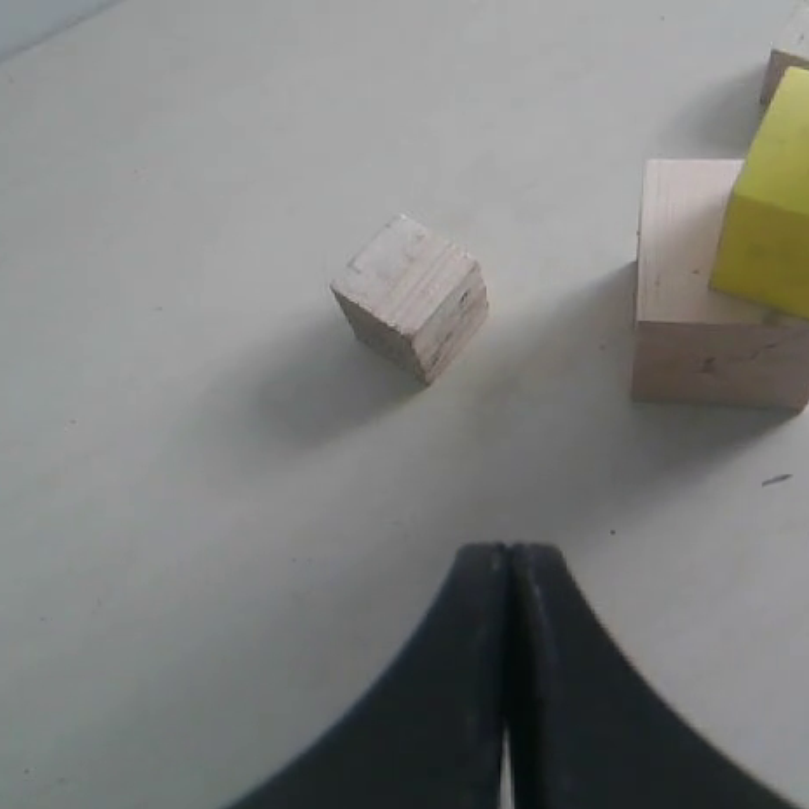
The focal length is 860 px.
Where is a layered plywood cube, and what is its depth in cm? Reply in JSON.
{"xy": [412, 295], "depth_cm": 38.2}
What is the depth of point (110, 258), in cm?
46.7
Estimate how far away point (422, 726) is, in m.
0.074
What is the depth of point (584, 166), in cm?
46.4
